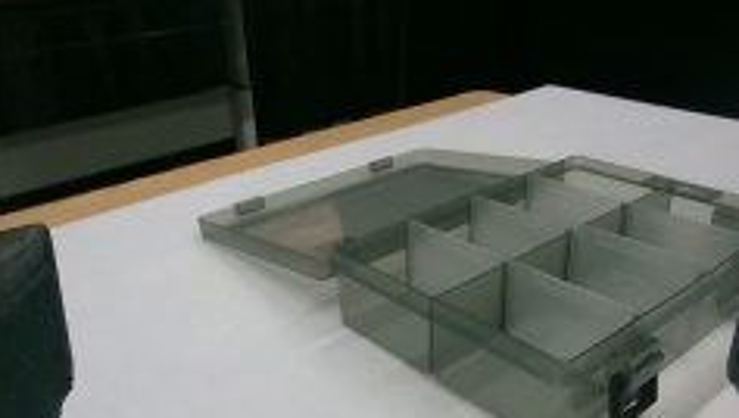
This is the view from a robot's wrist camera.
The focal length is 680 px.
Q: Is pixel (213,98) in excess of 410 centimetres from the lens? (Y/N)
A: N.
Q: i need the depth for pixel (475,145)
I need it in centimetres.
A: About 58.7 centimetres.
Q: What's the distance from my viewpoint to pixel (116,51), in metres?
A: About 1.984 metres from the camera.
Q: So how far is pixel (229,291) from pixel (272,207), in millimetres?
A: About 105 millimetres apart.
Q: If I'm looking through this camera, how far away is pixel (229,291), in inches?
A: It's roughly 14.3 inches from the lens.
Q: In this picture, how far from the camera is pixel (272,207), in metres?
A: Looks like 0.457 metres.
